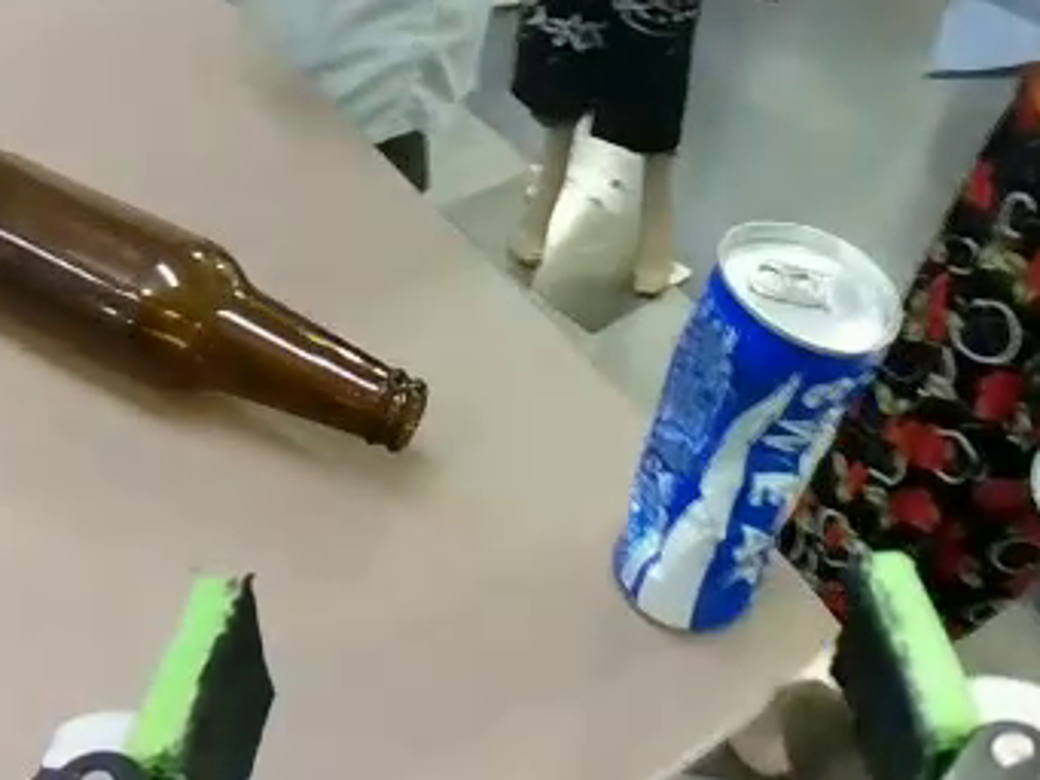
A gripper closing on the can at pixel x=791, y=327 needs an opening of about 4.8 centimetres.
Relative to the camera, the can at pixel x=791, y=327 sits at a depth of 27.0 centimetres.
